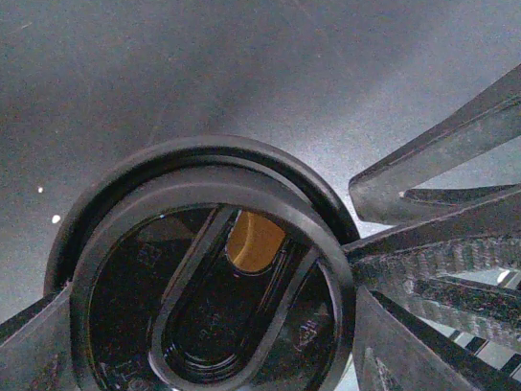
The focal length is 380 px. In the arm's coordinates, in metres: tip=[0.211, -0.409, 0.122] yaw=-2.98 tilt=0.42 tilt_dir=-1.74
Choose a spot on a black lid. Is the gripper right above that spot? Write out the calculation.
Black lid: at (210, 278)
Where the gripper would land: (218, 309)
Error right in the picture ≈ -0.002 m
Error up in the picture ≈ 0.010 m
Picture right, in the arm's axes = (cos(yaw), sin(yaw)) = (cos(-2.98), sin(-2.98)) = (-0.987, -0.161)
Picture up, in the arm's axes = (-sin(yaw), cos(yaw)) = (0.161, -0.987)
Move = error right · picture right + error up · picture up = -0.002 · (-0.987, -0.161) + 0.010 · (0.161, -0.987) = (0.004, -0.010) m
Goal = tip + move = (0.211, -0.409) + (0.004, -0.010) = (0.215, -0.419) m
Length of the move = √(0.004² + (-0.010)²) = 0.011 m
Lined up (within 0.02 m)? 0.011 < 0.02, so yes
